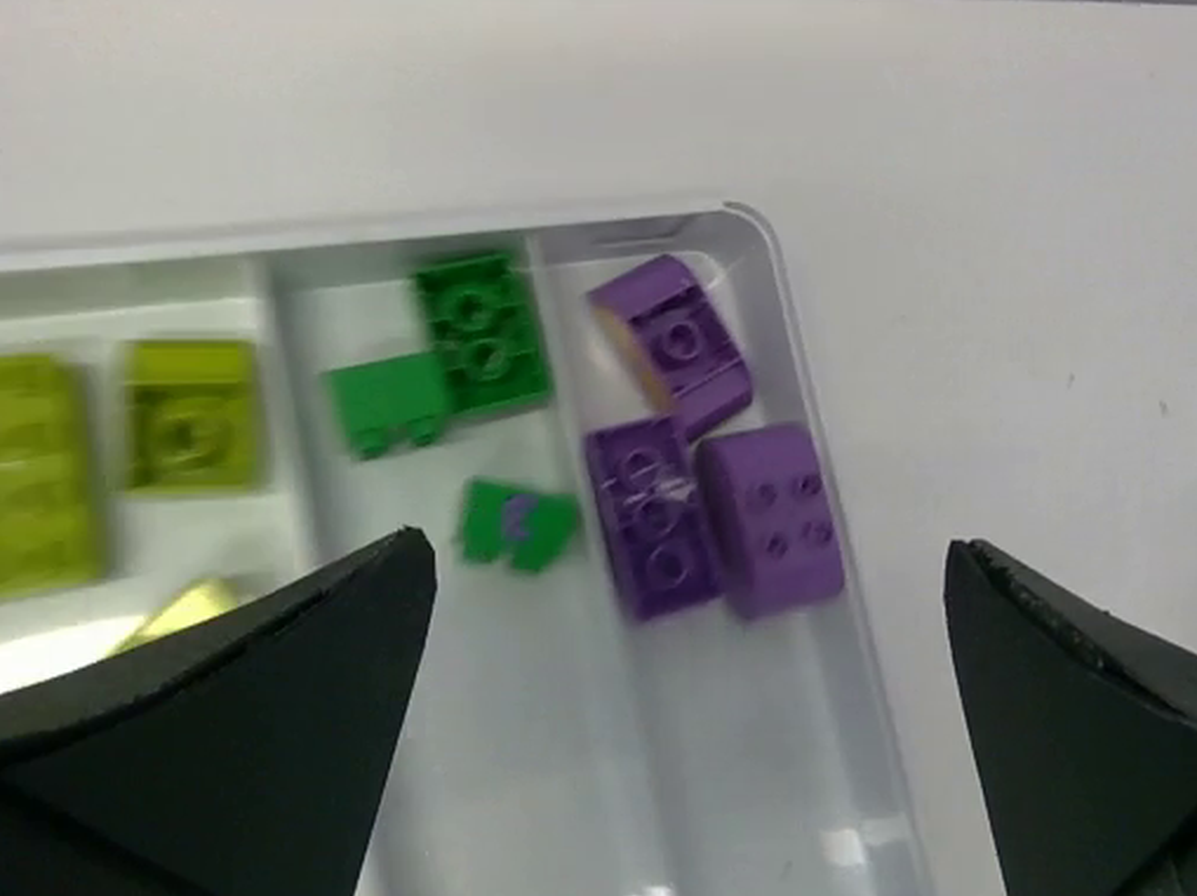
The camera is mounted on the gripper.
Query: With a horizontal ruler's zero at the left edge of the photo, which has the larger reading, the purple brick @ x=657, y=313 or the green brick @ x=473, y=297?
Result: the purple brick
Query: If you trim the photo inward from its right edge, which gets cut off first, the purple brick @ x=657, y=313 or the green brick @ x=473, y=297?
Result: the purple brick
